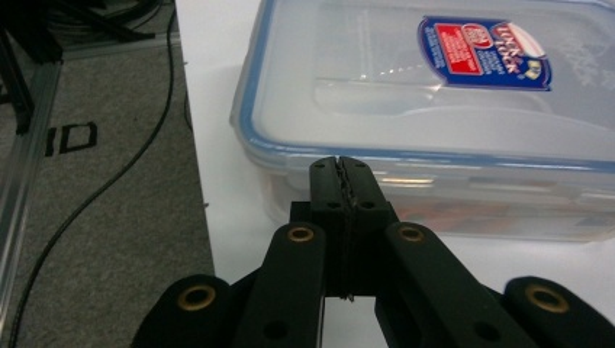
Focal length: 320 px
Q1. Is the point at (218, 238) more distant from the camera than 9 centimetres?
A1. Yes.

Q2. Is the point at (289, 238) more distant from the camera than 3 centimetres?
A2. Yes.

Q3. Is the point at (218, 218) more distant from the camera than 8 centimetres?
A3. Yes.

Q4. Is the point at (54, 289) more distant from the camera than 50 centimetres?
A4. Yes.

Q5. Is the point at (222, 237) more distant from the camera than 9 centimetres?
A5. Yes.

Q6. Is the point at (92, 244) more distant from the camera than 40 centimetres?
A6. Yes.

Q7. If I'm looking through this camera, how far away is the point at (354, 242)? (Unit: centimeters)
A7. 8.0 centimetres.

